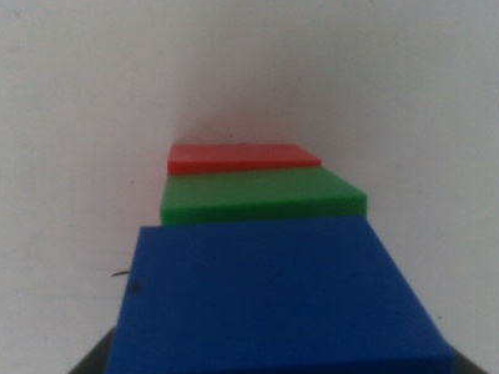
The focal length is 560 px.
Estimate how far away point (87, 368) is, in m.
0.10
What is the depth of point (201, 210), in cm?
16.6
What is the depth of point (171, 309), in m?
0.11
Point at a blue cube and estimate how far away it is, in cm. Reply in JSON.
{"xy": [282, 350], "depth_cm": 9.6}
